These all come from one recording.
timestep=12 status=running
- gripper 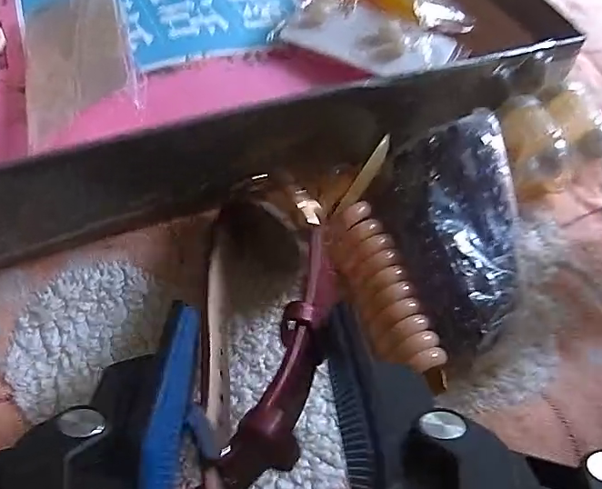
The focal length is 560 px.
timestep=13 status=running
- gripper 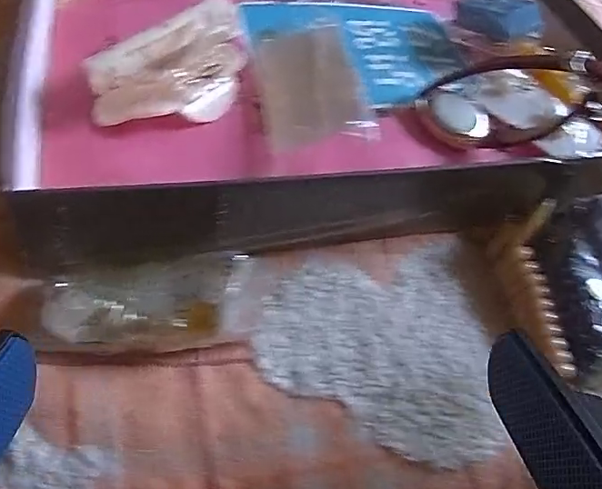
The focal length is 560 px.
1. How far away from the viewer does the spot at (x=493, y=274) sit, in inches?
Around 8.3 inches.
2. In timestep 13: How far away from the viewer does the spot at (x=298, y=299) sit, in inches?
7.4 inches.
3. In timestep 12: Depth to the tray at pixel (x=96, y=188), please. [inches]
5.2 inches from the camera.
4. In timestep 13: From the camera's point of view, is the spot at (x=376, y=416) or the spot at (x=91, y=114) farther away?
The spot at (x=91, y=114) is further.
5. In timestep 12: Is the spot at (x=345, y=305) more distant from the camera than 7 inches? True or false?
False
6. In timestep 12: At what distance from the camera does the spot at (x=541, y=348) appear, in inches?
Estimated at 6.4 inches.
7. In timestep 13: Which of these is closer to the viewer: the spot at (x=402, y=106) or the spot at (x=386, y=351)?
The spot at (x=386, y=351) is in front.
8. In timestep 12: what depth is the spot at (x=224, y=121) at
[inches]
About 5.3 inches from the camera.
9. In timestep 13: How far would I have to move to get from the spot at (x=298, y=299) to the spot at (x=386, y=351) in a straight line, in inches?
The distance is about 1.4 inches.
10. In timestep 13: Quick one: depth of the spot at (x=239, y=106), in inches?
I'd say 9.0 inches.
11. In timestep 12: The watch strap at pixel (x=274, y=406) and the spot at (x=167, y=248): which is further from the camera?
My answer is the spot at (x=167, y=248).
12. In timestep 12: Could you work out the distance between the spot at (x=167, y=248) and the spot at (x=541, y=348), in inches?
Around 4.6 inches.
